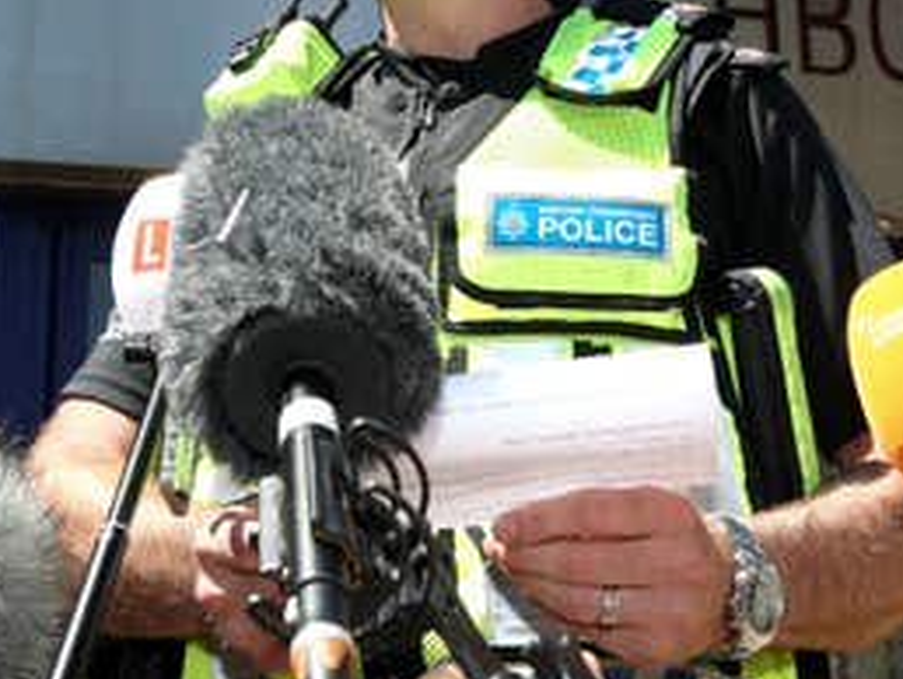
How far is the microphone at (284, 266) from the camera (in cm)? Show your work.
Edges: (263, 99), (263, 477)
Real span across the line of sight ≈ 23.2 cm
Apparent span = 477 - 99 = 378 px
Focal length ≈ 2110 px
Depth = focal length × real span / apparent span = 2110 × 23.2 / 378 = 129.5 cm
